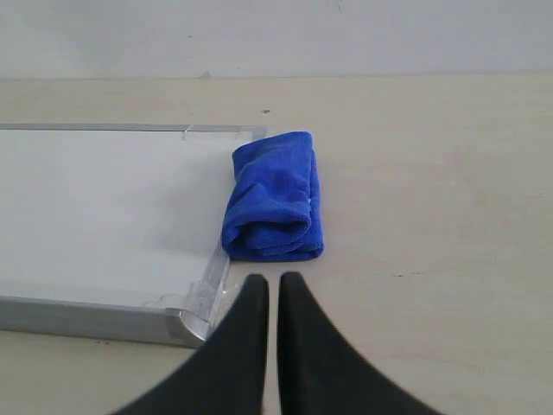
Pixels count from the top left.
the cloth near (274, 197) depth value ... 37.4 cm.
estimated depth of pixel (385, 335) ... 29.3 cm.
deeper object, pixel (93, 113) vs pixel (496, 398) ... Pixel (93, 113).
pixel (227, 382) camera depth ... 6.9 cm.
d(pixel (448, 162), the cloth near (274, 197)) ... 20.3 cm.
